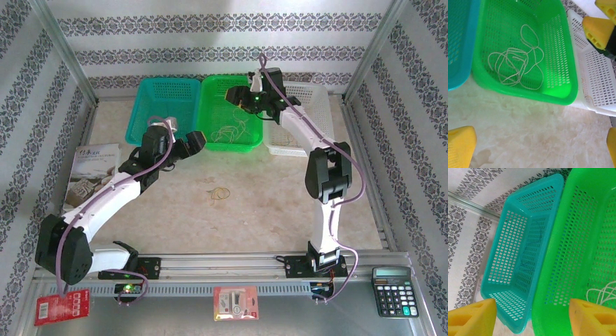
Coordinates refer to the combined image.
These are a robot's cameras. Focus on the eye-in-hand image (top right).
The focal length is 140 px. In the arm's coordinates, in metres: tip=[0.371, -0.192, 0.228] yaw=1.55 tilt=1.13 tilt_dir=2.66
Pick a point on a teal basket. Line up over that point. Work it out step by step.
Teal basket: at (459, 82)
Where the gripper would land: (450, 147)
Gap right in the image ≈ -0.035 m, after correcting for the viewing angle (in raw pixels, the point is right of the landing spot)
Gap up in the image ≈ 0.066 m
Image right, in the arm's axes = (cos(yaw), sin(yaw)) = (cos(1.55), sin(1.55)) = (0.021, 1.000)
Image up, in the arm's axes = (-sin(yaw), cos(yaw)) = (-1.000, 0.021)
Move = gap right * image right + gap up * image up = -0.035 * (0.021, 1.000) + 0.066 * (-1.000, 0.021) = (-0.067, -0.034) m
Goal = tip + move = (0.371, -0.192) + (-0.067, -0.034) = (0.304, -0.226) m
Length of the move = sqrt((-0.067)^2 + (-0.034)^2) = 0.075 m
Lined up to begin with (within 0.02 m)? 0.075 >= 0.02, so no
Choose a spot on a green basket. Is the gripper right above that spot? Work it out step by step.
Green basket: at (564, 98)
Where the gripper would land: (450, 147)
Gap right in the image ≈ 0.178 m
Gap up in the image ≈ 0.104 m
Image right, in the arm's axes = (cos(yaw), sin(yaw)) = (cos(1.55), sin(1.55)) = (0.021, 1.000)
Image up, in the arm's axes = (-sin(yaw), cos(yaw)) = (-1.000, 0.021)
Move = gap right * image right + gap up * image up = 0.178 * (0.021, 1.000) + 0.104 * (-1.000, 0.021) = (-0.100, 0.180) m
Goal = tip + move = (0.371, -0.192) + (-0.100, 0.180) = (0.271, -0.012) m
Length of the move = sqrt((-0.100)^2 + 0.180^2) = 0.206 m
Lined up (within 0.02 m)? 0.206 >= 0.02, so no
